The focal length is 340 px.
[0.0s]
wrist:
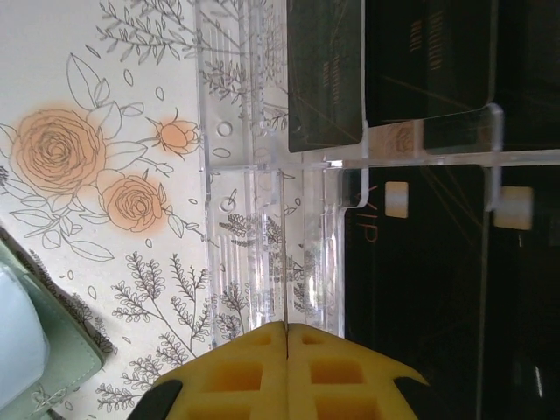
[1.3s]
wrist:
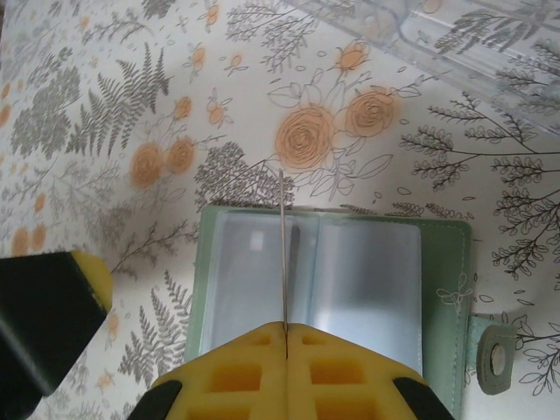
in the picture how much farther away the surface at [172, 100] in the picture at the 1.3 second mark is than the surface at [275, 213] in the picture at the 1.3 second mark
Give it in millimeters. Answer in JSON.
{"answer_mm": 76}

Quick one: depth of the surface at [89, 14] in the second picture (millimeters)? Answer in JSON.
{"answer_mm": 377}

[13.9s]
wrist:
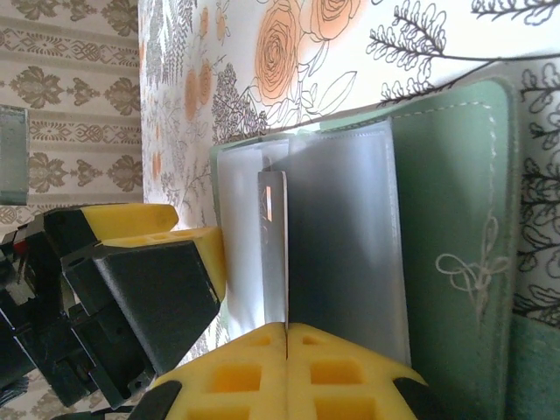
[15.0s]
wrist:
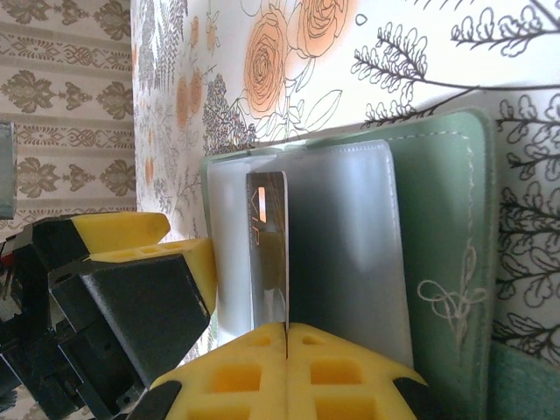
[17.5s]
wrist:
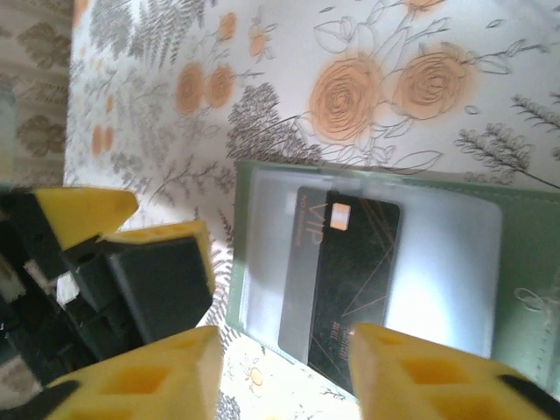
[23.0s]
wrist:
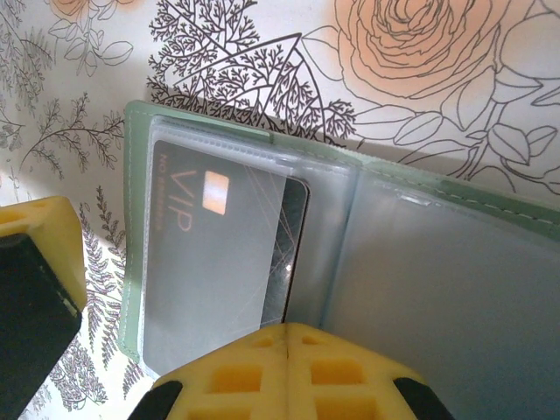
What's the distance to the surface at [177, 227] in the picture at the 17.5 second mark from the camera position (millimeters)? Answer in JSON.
{"answer_mm": 169}

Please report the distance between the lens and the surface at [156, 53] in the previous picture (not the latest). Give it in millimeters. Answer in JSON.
{"answer_mm": 303}

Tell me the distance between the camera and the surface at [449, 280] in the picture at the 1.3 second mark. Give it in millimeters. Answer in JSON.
{"answer_mm": 154}

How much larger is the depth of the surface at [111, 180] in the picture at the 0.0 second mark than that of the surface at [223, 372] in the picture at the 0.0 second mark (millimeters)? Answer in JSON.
{"answer_mm": 92}

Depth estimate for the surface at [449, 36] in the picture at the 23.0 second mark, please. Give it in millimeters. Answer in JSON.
{"answer_mm": 70}

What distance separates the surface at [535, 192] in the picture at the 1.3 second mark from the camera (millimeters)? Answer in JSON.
{"answer_mm": 144}

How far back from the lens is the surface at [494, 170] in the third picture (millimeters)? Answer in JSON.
{"answer_mm": 62}

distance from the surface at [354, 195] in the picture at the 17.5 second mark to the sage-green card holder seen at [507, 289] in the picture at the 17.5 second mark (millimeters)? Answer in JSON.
{"answer_mm": 70}

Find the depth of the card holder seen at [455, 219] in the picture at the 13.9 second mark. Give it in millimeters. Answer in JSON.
{"answer_mm": 69}

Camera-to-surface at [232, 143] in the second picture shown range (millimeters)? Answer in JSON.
{"answer_mm": 237}

